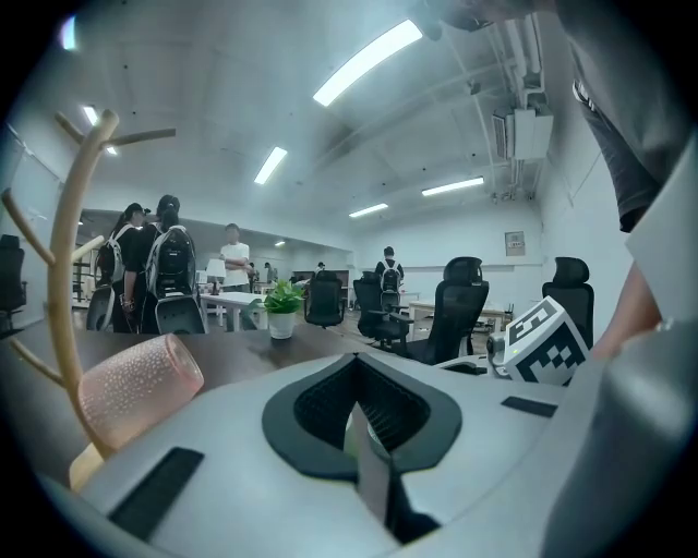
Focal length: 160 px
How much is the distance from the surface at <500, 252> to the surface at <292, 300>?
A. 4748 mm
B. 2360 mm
A
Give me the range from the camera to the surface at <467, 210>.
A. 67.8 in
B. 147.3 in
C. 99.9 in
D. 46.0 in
B
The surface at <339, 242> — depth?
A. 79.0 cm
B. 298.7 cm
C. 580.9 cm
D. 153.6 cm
C
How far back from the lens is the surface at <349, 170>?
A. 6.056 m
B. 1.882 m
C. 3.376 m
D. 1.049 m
C
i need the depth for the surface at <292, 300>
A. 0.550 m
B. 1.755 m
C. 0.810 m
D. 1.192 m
A
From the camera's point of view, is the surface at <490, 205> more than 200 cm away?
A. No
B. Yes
B
